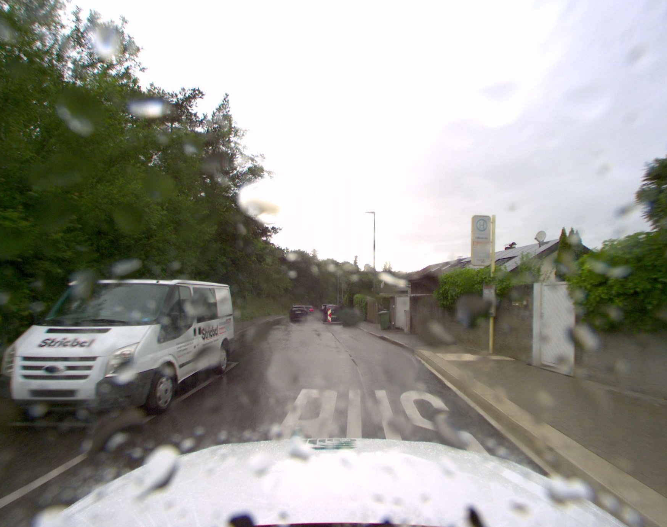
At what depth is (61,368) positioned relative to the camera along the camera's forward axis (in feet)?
13.6

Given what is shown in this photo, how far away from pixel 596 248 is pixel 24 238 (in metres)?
10.3

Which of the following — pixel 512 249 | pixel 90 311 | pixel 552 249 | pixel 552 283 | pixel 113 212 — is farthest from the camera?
pixel 512 249

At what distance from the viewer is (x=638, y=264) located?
17.9ft

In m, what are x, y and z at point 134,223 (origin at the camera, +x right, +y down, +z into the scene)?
(-4.91, -0.94, 9.03)

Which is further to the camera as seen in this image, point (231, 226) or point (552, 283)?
point (231, 226)

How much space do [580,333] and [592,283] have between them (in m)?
1.39

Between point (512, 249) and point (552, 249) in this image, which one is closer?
point (552, 249)

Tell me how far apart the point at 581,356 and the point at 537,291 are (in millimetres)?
1796

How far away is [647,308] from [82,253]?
1114 centimetres

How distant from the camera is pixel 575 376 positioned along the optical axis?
679cm

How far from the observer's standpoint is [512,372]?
274 inches

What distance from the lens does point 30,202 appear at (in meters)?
7.49

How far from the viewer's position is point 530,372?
7.14m

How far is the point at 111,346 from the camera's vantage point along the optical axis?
14.5 feet

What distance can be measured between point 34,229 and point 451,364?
875 centimetres

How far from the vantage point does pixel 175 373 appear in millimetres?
5406

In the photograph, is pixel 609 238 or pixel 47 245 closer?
pixel 609 238

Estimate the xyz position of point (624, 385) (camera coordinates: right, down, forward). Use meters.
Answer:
(4.69, 1.97, 5.98)

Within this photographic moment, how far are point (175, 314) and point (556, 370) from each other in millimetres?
7290

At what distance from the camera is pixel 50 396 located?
4.13 meters

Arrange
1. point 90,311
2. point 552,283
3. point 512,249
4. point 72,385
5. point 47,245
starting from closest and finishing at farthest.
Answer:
point 72,385 → point 90,311 → point 47,245 → point 552,283 → point 512,249

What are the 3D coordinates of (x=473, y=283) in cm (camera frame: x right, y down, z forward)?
(408, 63, 1098)
